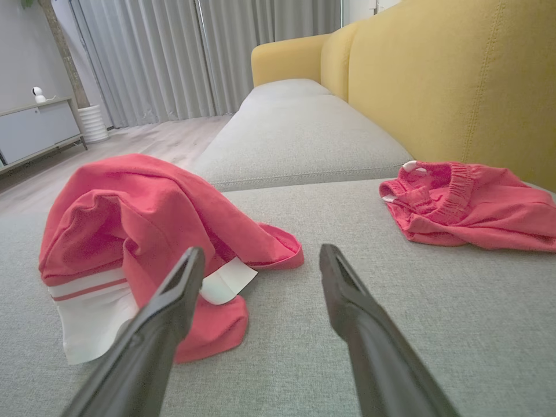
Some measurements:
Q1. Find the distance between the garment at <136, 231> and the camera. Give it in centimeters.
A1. approximately 16.1 centimeters

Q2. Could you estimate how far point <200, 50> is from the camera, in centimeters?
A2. approximately 337.2 centimeters

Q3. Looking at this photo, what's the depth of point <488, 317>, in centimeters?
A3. approximately 20.9 centimeters

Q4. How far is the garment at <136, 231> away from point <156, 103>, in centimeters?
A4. approximately 402.5 centimeters

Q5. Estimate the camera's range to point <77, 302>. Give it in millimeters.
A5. approximately 189 millimeters

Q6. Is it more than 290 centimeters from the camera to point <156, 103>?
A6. yes

